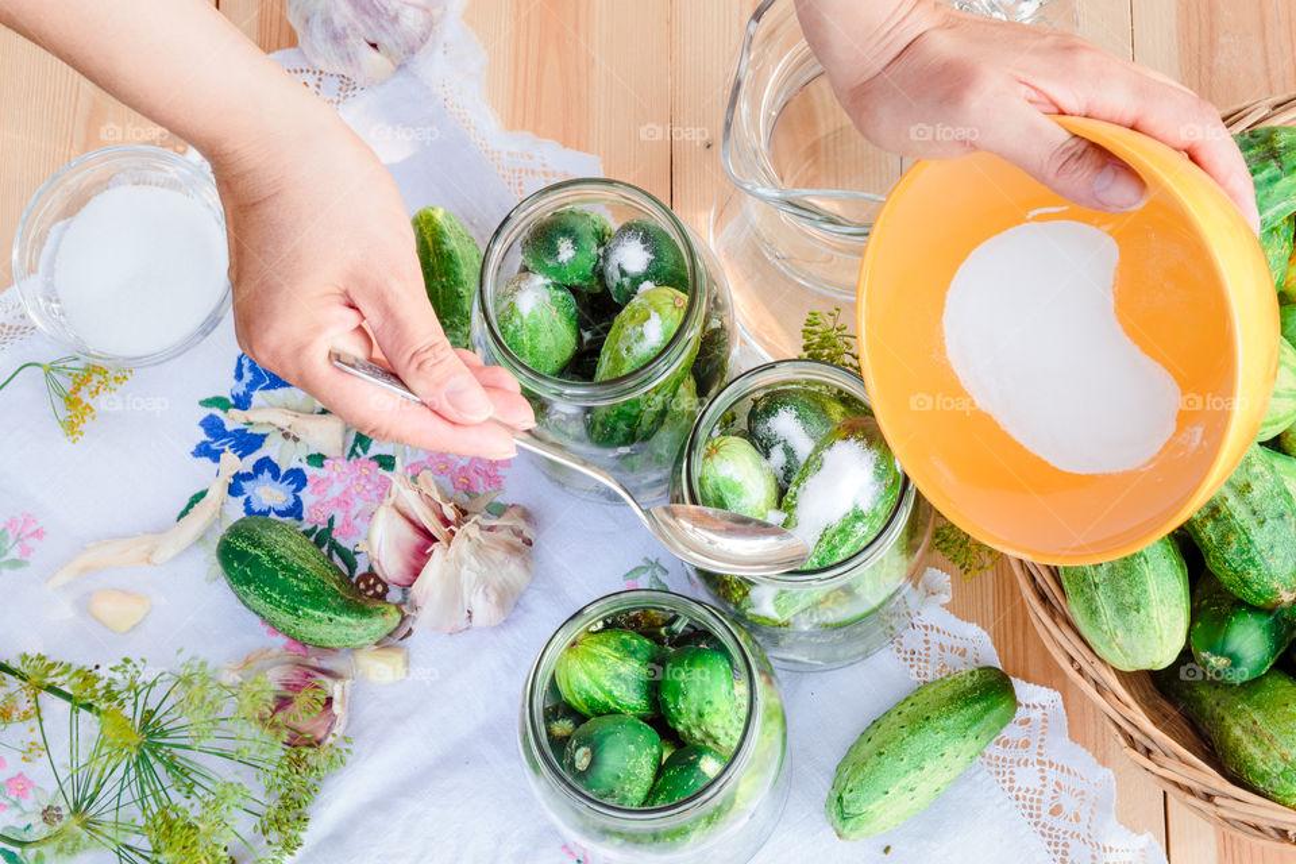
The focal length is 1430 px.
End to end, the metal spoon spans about 181 mm.
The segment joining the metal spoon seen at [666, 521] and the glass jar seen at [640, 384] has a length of 50 mm.
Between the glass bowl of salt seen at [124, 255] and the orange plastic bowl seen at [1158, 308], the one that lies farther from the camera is the glass bowl of salt.
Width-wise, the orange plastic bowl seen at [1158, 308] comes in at 151 mm.
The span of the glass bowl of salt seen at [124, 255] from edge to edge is 96 mm.
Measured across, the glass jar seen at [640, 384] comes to 94 mm.
